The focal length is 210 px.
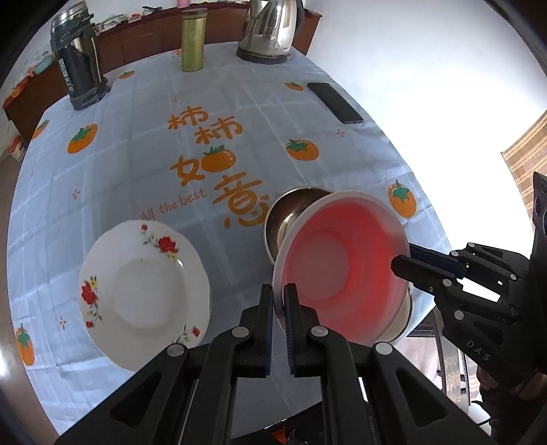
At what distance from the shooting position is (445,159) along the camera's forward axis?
36.56 inches

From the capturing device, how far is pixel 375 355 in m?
0.062

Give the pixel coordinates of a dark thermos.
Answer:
[79,58]

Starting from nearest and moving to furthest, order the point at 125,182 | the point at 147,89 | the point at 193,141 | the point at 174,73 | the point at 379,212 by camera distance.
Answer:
the point at 379,212 < the point at 125,182 < the point at 193,141 < the point at 147,89 < the point at 174,73

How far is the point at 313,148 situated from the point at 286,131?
5.9 cm

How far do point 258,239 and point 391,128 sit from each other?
1518mm

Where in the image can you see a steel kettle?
[269,30]

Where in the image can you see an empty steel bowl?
(291,215)

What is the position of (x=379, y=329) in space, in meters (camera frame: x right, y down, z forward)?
(0.083, 0.074, 0.141)

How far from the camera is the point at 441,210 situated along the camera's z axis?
1.068m

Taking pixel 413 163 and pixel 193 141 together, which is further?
pixel 413 163

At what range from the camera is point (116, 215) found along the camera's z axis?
0.808 feet

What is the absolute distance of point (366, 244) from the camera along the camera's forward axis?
6.60 inches

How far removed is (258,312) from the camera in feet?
0.310

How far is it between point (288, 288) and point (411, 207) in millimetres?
388

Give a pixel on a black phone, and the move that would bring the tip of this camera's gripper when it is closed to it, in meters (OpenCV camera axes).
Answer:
(335, 102), offset (0.147, -0.361, 0.295)

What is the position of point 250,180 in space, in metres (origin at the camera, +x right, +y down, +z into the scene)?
(-0.038, -0.083, 0.308)

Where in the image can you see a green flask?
(192, 41)

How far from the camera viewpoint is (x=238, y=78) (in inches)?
15.84

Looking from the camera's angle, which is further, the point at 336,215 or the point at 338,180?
the point at 338,180

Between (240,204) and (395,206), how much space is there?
0.288 m

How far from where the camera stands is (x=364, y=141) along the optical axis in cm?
40.2
